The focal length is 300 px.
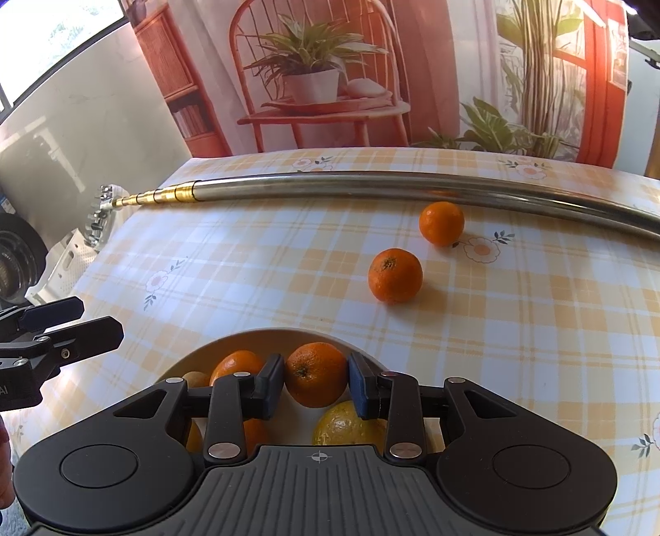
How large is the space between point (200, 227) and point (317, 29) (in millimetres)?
516

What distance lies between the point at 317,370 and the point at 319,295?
0.378 feet

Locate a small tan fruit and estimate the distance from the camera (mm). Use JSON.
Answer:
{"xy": [194, 377], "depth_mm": 183}

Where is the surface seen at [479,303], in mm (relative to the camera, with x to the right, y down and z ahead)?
(117, 11, 198)

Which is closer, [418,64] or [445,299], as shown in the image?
[445,299]

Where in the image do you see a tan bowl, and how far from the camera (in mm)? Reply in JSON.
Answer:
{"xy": [265, 334], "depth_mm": 194}

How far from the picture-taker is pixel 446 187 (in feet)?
0.844

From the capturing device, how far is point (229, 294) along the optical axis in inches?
10.47

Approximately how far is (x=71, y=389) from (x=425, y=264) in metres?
0.372

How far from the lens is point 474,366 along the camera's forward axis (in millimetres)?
172

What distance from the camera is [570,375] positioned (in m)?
0.142

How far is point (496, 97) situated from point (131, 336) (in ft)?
2.398

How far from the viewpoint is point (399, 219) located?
274 mm

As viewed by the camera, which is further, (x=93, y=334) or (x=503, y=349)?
(x=503, y=349)

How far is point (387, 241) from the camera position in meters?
0.260

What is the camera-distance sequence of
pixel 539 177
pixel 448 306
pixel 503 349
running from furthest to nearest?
pixel 539 177
pixel 448 306
pixel 503 349

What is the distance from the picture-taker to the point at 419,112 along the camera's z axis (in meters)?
0.576

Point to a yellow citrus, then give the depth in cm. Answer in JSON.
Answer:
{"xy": [345, 425], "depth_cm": 12.2}

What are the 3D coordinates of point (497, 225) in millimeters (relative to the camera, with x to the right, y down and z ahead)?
(164, -56, 239)

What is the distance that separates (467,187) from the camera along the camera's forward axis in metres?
0.248
